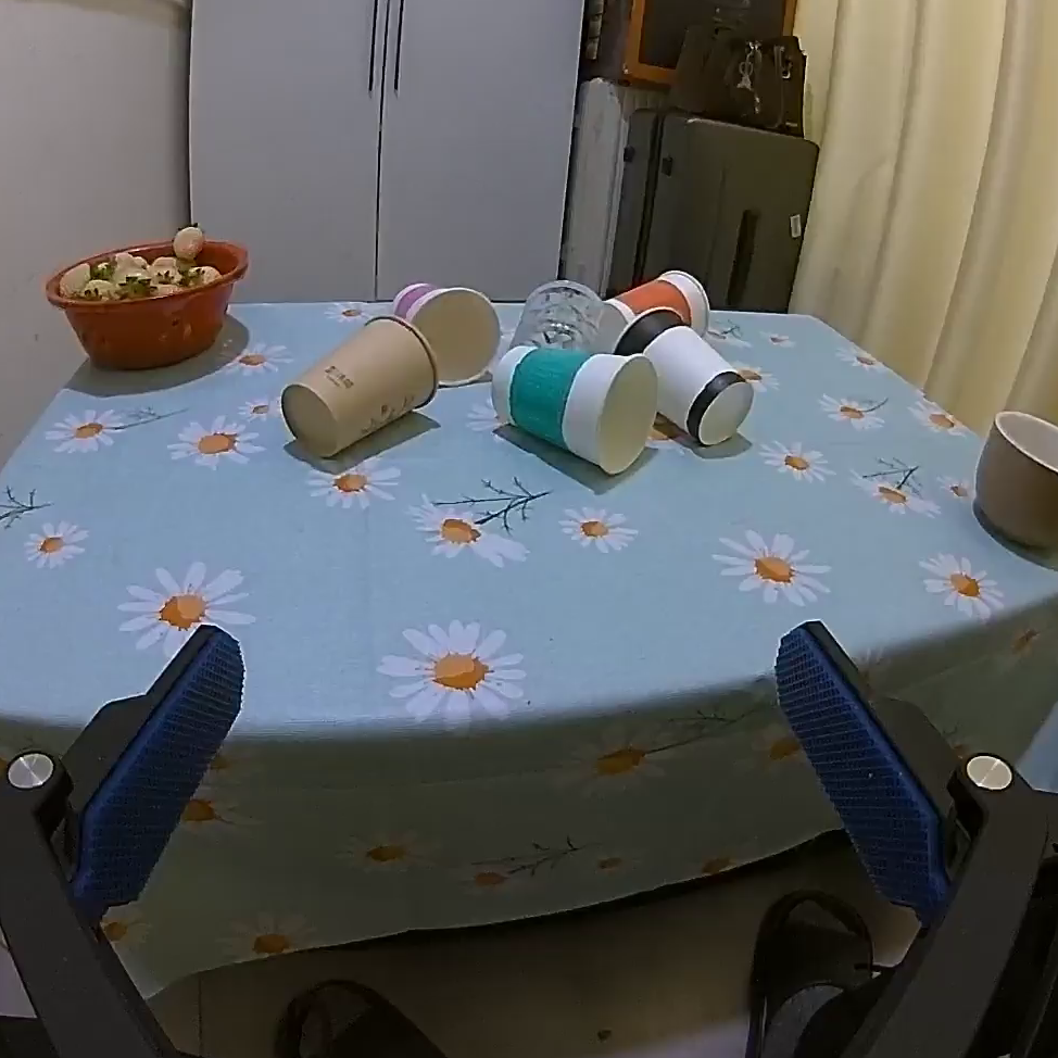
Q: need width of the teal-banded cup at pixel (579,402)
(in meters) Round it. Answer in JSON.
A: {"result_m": 0.06}
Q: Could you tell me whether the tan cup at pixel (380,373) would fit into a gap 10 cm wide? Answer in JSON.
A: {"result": true}
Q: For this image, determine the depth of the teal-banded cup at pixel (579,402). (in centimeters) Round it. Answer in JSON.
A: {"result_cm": 40}
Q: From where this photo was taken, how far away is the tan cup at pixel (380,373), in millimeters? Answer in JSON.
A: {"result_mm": 410}
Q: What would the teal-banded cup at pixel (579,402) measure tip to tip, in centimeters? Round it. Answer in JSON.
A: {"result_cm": 10}
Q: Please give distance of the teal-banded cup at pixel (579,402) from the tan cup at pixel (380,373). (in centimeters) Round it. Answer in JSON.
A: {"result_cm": 12}
